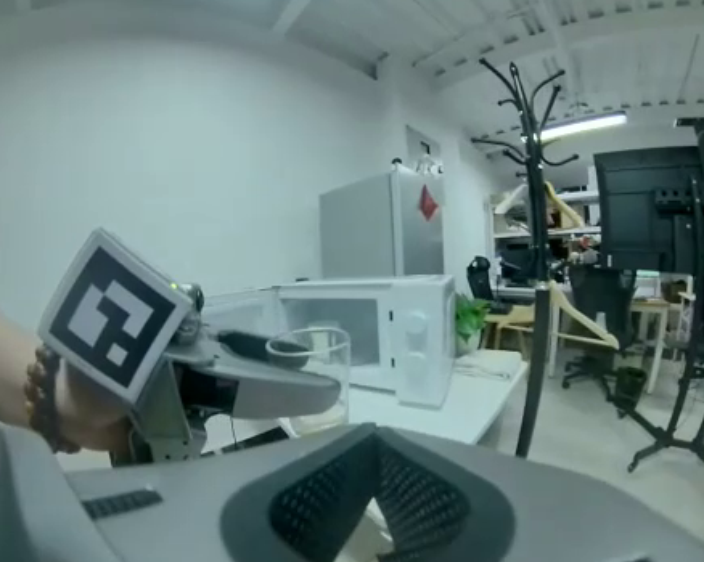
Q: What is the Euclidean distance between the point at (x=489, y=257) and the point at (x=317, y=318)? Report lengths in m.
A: 2.91 metres
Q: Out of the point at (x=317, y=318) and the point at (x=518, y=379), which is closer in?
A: the point at (x=518, y=379)
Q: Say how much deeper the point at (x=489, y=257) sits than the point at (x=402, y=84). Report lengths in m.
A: 1.27 metres
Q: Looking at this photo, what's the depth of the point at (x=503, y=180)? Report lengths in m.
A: 3.06 metres
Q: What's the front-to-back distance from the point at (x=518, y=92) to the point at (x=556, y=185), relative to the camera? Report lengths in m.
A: 1.90 metres
